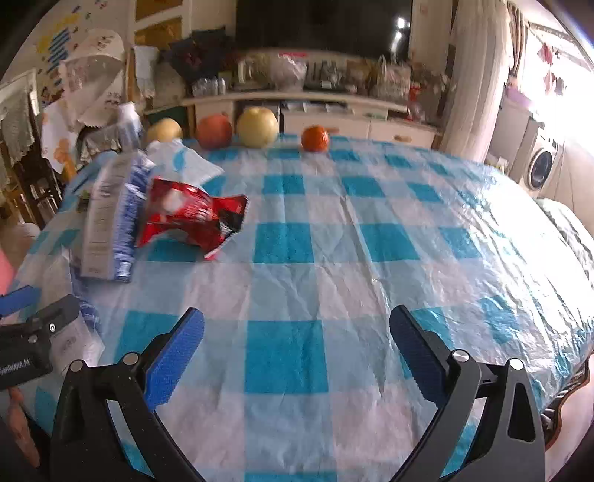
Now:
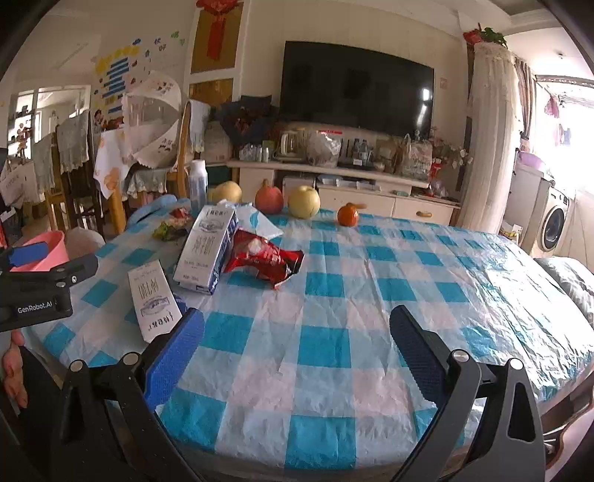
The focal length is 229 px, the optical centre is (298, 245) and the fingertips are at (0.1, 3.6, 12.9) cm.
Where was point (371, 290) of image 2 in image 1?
[354, 245]
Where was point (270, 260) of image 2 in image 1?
[195, 218]
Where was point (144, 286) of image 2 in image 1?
[56, 289]
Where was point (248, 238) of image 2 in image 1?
[165, 191]
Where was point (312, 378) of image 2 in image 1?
[268, 415]
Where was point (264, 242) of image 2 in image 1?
[188, 191]
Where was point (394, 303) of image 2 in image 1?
[389, 266]
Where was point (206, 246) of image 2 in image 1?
[106, 218]
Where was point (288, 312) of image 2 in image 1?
[228, 299]
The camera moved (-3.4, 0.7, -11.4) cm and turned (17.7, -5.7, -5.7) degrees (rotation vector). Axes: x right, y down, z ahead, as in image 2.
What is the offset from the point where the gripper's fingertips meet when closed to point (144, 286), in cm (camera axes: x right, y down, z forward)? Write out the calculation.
Same point in image 1: (56, 289)
Lens distortion: too large to triangulate
Estimated depth ≈ 24.2 cm
Right of the camera ≈ -19.8 cm
Down from the camera ≈ 5.2 cm
Offset = (right, down, depth) - fingertips = (-19.8, 5.2, 24.2) - (0.1, 3.6, 12.9) = (-19.9, 1.6, 11.3) cm
If I closed now, would that point be between the fingertips? no
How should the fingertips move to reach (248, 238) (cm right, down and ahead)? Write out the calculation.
Same point in image 1: (165, 191)
Lens distortion: too large to triangulate
Estimated depth ≈ 32.6 cm
Right of the camera ≈ -7.3 cm
Down from the camera ≈ -0.9 cm
Offset = (right, down, depth) - fingertips = (-7.3, -0.9, 32.6) - (0.1, 3.6, 12.9) = (-7.4, -4.5, 19.7) cm
If I closed now, would that point be between the fingertips? no
